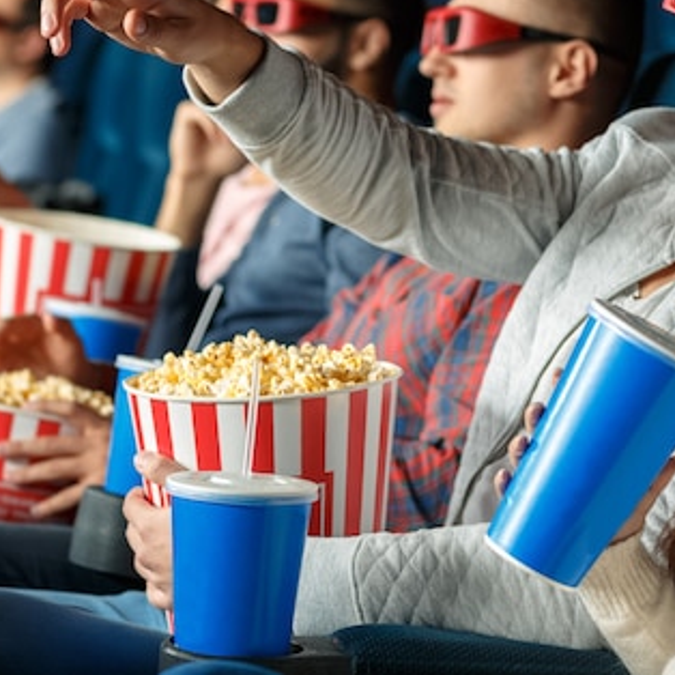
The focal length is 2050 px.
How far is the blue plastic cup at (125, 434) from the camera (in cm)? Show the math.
Edge pixels: (135, 357), (121, 496)
Actual size ≈ 12.4 cm
Size in the image = √((135 − 121)² + (496 − 357)²) = 140 px
Distance = focal length × actual size ÷ size in the image = 2050 × 12.4 ÷ 140 = 181.6 cm
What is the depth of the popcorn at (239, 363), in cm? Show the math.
Edge pixels: (127, 384), (398, 368)
Actual size ≈ 20.9 cm
Size in the image = √((398 − 127)² + (384 − 368)²) = 271 px
Distance = focal length × actual size ÷ size in the image = 2050 × 20.9 ÷ 271 = 158.1 cm
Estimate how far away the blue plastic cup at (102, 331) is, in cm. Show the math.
Edge pixels: (44, 307), (144, 334)
Actual size ≈ 12.2 cm
Size in the image = √((144 − 44)² + (334 − 307)²) = 104 px
Distance = focal length × actual size ÷ size in the image = 2050 × 12.2 ÷ 104 = 240.5 cm
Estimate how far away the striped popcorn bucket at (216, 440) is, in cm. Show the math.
Edge pixels: (136, 446), (392, 450)
Actual size ≈ 19.4 cm
Size in the image = √((392 − 136)² + (450 − 446)²) = 256 px
Distance = focal length × actual size ÷ size in the image = 2050 × 19.4 ÷ 256 = 155.4 cm
